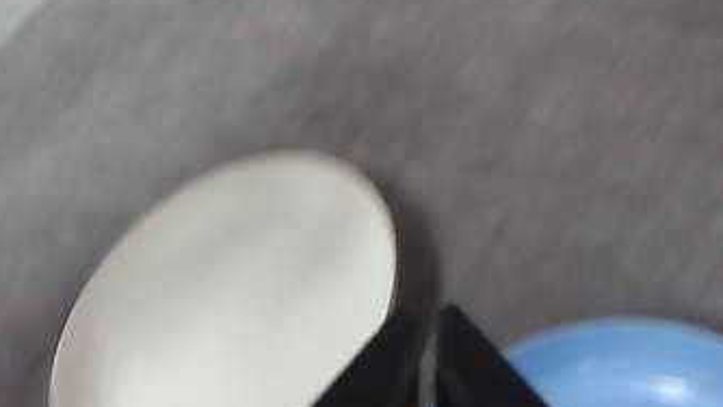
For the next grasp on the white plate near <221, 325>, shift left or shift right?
Left, as far as I can tell.
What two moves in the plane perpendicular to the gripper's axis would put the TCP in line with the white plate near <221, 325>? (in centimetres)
Go 10.8 cm left and 23.1 cm down.
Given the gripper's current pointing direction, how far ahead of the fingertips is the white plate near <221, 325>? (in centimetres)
34.5 cm.
